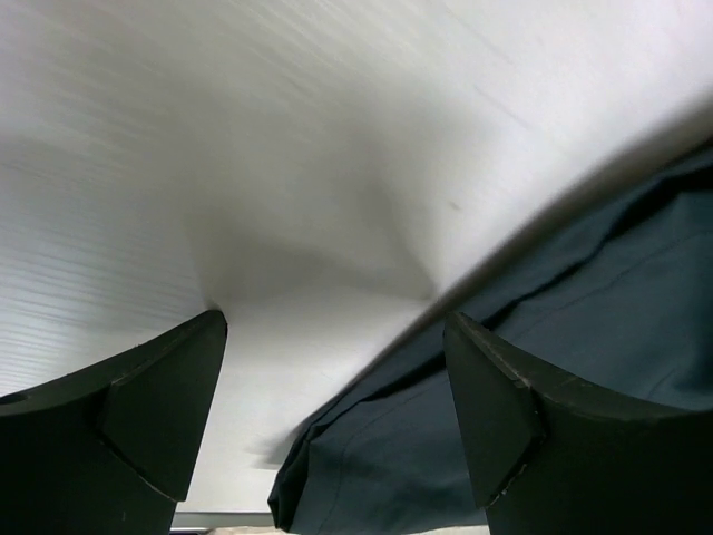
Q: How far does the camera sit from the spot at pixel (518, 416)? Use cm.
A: 8.3 centimetres
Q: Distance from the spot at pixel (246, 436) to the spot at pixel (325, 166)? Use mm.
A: 165 millimetres
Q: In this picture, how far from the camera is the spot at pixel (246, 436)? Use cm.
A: 22.3 centimetres
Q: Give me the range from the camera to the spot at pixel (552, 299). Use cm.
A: 15.2 centimetres
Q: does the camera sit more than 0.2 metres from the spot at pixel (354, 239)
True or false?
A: false
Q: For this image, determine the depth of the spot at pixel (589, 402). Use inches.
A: 2.8 inches
